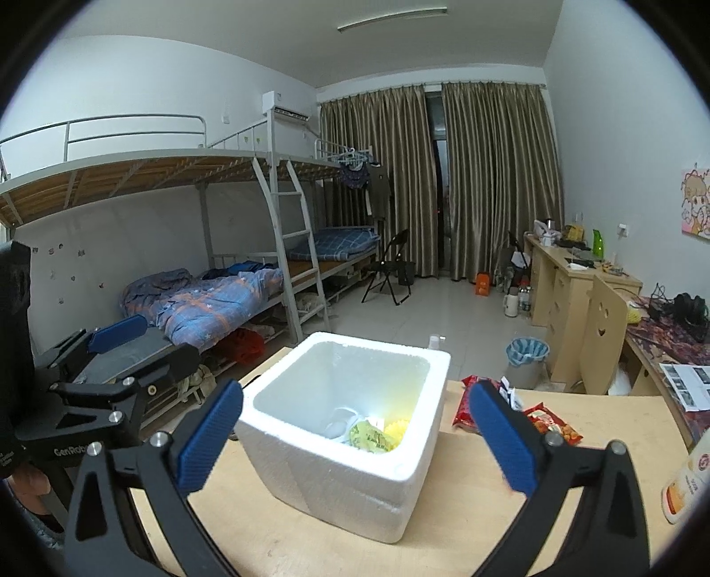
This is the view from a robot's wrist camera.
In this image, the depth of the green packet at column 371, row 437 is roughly 0.24 metres.
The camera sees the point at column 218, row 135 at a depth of 2.13 metres.
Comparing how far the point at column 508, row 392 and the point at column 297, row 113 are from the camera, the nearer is the point at column 508, row 392.
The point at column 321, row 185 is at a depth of 3.78 metres.
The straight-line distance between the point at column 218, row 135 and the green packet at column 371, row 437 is 2.98 metres.
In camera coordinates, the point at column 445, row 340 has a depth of 2.03 metres.
